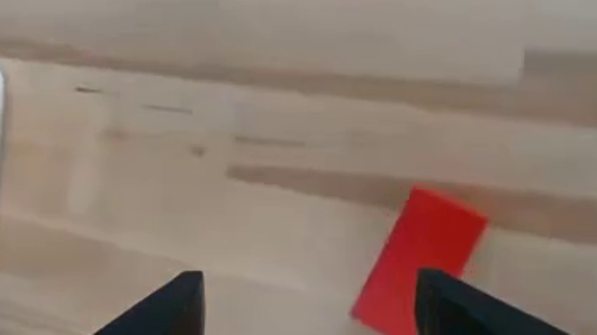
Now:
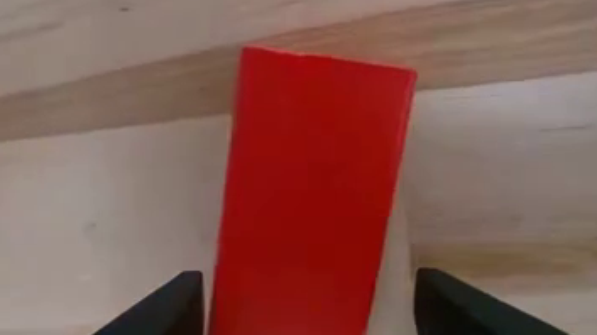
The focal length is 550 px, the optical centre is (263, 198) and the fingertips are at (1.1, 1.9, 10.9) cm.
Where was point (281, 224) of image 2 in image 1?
[409, 266]
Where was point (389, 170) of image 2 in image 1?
[463, 256]
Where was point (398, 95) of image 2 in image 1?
[476, 227]
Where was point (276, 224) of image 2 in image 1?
[406, 265]
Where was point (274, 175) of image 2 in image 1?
[411, 244]
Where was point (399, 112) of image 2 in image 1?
[475, 235]
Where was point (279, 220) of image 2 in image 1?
[408, 264]
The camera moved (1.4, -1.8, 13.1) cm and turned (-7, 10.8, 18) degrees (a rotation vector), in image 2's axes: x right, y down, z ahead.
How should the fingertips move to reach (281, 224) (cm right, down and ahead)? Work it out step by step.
Match in image 1: (409, 266)
Lens distortion: small
With the camera's turn undone = (409, 266) rotated by (7, -10.8, -18) degrees = (306, 167)
Disparity in y = 167 - 224 = -57 px
Pixels from centre = 167 - 198 = -31 px
Depth = (focal length · move down - pixels from centre · move ahead) / disparity = (550 · (-1.8) - (-31) · 13.1) / (-57) = (-990 - (-406.1)) / (-57) = -583.9 / (-57) = 10.2 cm
Right of the camera = (x - centre x) · depth / focal length = (281 - 263) · 10.2 / 550 = 0.3 cm
Down from the camera = (y - centre y) · depth / focal length = (224 - 198) · 10.2 / 550 = 0.5 cm
From the fingertips = (right, down, depth) - fingertips = (0.3, 0.5, 10.2) - (1.1, 1.9, 10.9) = (-0.8, -1.4, -0.7) cm
Between the fingers? maybe
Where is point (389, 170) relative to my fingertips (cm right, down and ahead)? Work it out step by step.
Match in image 1: (463, 256)
Lens distortion: small
With the camera's turn undone = (463, 256) rotated by (7, -10.8, -18) degrees = (351, 143)
Disparity in x = 351 - 389 = -38 px
Pixels from centre = 351 - 263 = 88 px
Depth = (focal length · move right - pixels from centre · move ahead) / disparity = (550 · 1.4 - 88 · 13.1) / (-38) = (770 - 1152.8) / (-38) = -382.8 / (-38) = 10.1 cm
Right of the camera = (x - centre x) · depth / focal length = (389 - 263) · 10.1 / 550 = 2.3 cm
Down from the camera = (y - centre y) · depth / focal length = (170 - 198) · 10.1 / 550 = -0.5 cm
From the fingertips = (right, down, depth) - fingertips = (2.3, -0.5, 10.1) - (1.1, 1.9, 10.9) = (1.2, -2.4, -0.8) cm
Between the fingers? no
